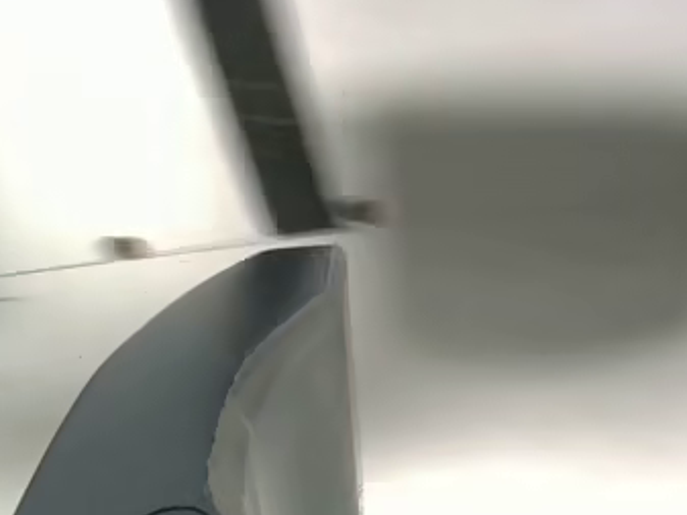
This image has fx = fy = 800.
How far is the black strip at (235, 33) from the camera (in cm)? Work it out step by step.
Physical size ≈ 1.4 cm
Edge pixels: (208, 43), (270, 22)
Size in the image = √((270 - 208)² + (43 - 22)²) = 65 px
Distance from the camera = focal length · physical size / size in the image = 800 · 1.4 / 65 = 17.2 cm
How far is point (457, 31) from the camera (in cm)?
16.3
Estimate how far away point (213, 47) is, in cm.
16.8
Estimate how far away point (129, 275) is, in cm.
21.8
